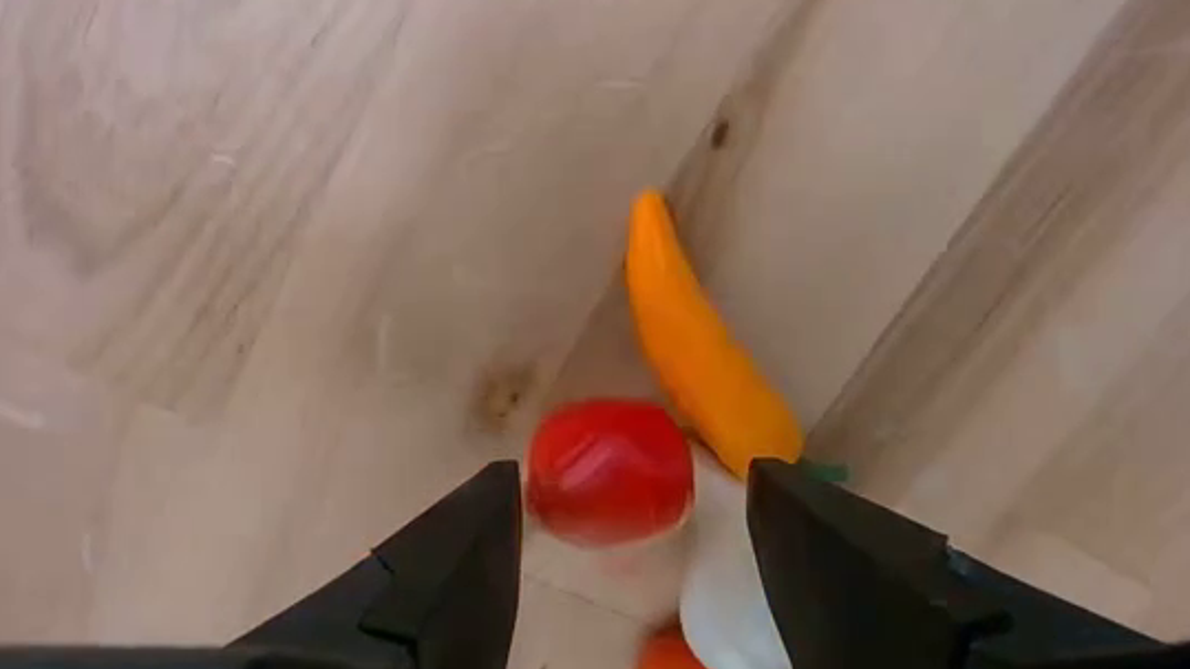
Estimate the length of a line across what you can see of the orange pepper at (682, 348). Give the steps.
Physical size ~ 1.3 cm
Edge pixels: (652, 367), (724, 324)
Apparent size = sqrt((724 - 652)**2 + (367 - 324)**2) = 84 px
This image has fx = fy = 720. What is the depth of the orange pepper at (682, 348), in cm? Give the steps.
Distance = focal length * physical size / apparent size = 720 * 1.3 / 84 = 11.1 cm
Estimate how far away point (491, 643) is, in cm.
8.9
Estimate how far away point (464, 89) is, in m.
0.10
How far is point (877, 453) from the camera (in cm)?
13.5
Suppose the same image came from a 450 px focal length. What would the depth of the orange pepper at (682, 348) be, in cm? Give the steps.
Distance = focal length * physical size / apparent size = 450 * 1.3 / 84 = 7.0 cm
